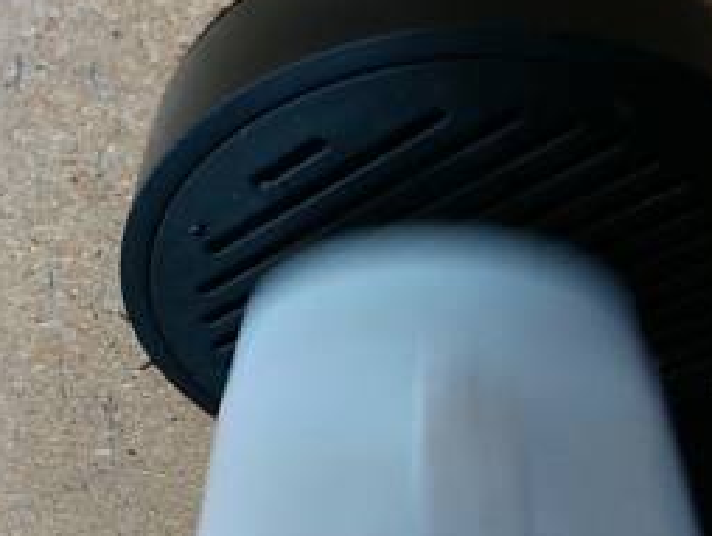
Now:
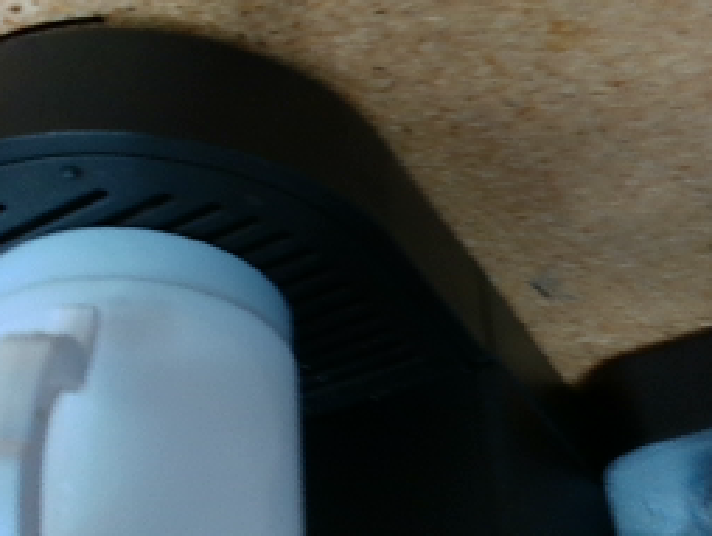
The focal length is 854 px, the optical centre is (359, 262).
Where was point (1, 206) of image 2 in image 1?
[322, 141]
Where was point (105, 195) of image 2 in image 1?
[441, 116]
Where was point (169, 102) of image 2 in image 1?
out of view
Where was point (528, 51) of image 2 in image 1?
out of view
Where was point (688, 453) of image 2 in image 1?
out of view
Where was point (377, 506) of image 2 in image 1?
out of view
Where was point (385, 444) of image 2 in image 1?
out of view
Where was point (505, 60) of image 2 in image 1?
out of view
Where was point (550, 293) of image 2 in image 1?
out of view
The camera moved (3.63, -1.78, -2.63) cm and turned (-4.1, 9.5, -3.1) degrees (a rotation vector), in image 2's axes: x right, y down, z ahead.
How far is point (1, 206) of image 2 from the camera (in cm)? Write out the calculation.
In image 1: (322, 141)
Lens distortion: small
Without the rotation = (322, 141) rotated by (4.1, -9.5, 3.1) degrees = (185, 69)
Disparity in x = 185 - 1 = 184 px
Pixels from centre = 185 - 359 = -174 px
Depth = (focal length · move right - pixels from centre · move ahead) / disparity = (854 · 3.63 - (-174) · (-2.63)) / 184 = (3100.02 - 457.62) / 184 = 2642.4 / 184 = 14.4 cm
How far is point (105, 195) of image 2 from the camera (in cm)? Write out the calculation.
In image 1: (441, 116)
Lens distortion: small
Without the rotation = (441, 116) rotated by (4.1, -9.5, 3.1) degrees = (309, 54)
Disparity in x = 309 - 105 = 204 px
Pixels from centre = 309 - 359 = -50 px
Depth = (focal length · move right - pixels from centre · move ahead) / disparity = (854 · 3.63 - (-50) · (-2.63)) / 204 = (3100.02 - 131.5) / 204 = 2968.52 / 204 = 14.6 cm
